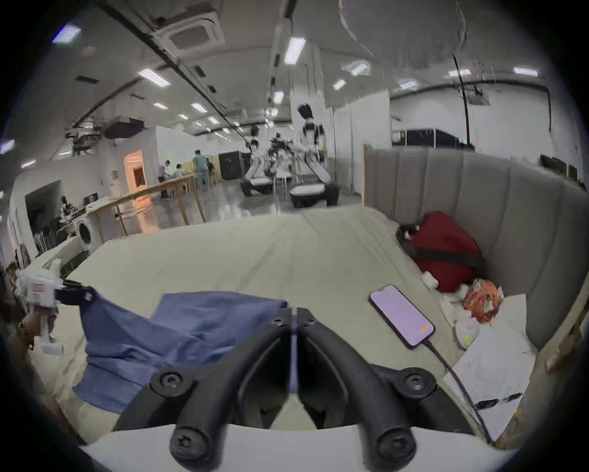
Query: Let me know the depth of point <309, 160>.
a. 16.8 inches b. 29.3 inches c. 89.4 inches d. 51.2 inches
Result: c
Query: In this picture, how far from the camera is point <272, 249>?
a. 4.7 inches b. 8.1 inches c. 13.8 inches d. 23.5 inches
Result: d
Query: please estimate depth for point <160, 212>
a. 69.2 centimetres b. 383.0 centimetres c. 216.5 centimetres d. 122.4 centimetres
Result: b
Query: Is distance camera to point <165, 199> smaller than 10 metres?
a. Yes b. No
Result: a
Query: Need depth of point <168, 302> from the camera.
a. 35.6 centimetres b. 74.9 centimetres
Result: a
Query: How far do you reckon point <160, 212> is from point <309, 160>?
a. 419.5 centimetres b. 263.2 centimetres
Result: a
